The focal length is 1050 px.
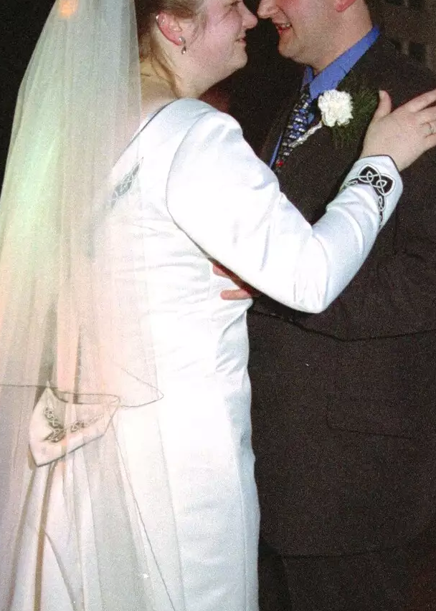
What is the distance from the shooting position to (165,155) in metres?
1.60

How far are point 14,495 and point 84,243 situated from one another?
17.8 inches

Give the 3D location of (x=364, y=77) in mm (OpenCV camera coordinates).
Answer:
(265, -410, 1948)

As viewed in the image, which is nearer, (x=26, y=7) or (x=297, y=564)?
(x=297, y=564)

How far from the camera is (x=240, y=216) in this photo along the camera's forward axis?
155cm

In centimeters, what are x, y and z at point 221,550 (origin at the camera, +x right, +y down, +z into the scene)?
(1, 40, 169)

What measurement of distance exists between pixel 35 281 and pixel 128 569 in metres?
0.47

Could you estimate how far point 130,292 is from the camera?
1593 mm

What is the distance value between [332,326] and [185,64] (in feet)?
1.61

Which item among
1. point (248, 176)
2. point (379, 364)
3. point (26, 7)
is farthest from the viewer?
point (26, 7)

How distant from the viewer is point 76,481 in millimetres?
1646

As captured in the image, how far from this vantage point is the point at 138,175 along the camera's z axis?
5.26 feet

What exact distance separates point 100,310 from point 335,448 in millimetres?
530

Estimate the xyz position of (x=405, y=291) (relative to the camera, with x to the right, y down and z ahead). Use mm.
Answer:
(313, -23, 1768)

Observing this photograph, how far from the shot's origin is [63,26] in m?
1.64

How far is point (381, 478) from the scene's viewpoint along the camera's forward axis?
6.13 ft

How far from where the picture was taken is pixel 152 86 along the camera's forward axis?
1700 millimetres

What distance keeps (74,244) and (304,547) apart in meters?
0.69

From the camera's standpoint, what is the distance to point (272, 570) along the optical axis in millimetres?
2246

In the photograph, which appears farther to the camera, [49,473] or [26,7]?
[26,7]

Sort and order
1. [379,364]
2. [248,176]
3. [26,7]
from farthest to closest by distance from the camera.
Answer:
[26,7]
[379,364]
[248,176]

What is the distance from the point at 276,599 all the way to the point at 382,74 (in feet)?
3.62

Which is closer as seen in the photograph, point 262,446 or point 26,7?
point 262,446
